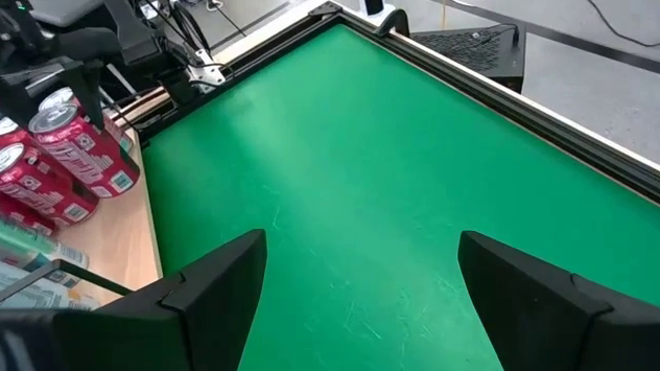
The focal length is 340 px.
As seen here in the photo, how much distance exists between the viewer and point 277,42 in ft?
2.445

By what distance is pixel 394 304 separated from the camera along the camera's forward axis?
0.348 meters

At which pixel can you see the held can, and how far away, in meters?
(88,143), 0.430 meters

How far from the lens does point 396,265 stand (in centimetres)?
37.4

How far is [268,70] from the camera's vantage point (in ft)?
2.316

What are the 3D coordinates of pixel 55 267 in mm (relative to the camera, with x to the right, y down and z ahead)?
(-221, 66, 272)

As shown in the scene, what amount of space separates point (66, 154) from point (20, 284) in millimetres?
210

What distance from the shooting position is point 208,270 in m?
0.075

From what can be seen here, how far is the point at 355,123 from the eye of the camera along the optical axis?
0.536m

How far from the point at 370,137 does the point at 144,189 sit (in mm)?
355

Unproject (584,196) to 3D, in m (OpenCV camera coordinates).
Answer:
(0.275, 0.012, 0.359)

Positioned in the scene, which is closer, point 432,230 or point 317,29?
point 432,230

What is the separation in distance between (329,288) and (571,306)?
0.335 meters

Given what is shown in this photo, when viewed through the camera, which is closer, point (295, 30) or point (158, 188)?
point (158, 188)

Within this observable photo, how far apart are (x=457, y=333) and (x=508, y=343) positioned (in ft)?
0.866

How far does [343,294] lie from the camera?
372 mm

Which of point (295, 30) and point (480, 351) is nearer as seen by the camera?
point (480, 351)

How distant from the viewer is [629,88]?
143.5 centimetres
